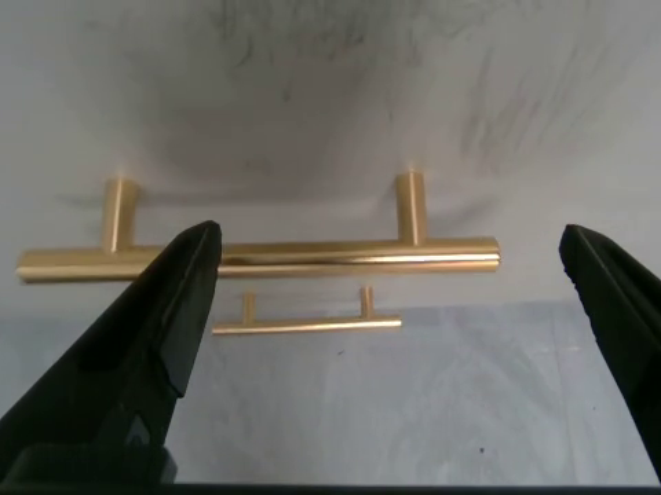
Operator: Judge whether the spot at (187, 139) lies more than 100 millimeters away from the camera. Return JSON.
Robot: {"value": true}
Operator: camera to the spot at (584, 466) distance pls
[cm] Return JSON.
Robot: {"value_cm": 54.1}
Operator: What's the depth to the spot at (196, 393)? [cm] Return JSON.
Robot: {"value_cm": 54.7}
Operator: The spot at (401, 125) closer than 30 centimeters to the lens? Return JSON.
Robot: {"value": true}
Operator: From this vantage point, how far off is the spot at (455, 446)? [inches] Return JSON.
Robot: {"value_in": 21.4}
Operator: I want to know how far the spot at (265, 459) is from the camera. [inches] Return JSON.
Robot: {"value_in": 21.0}
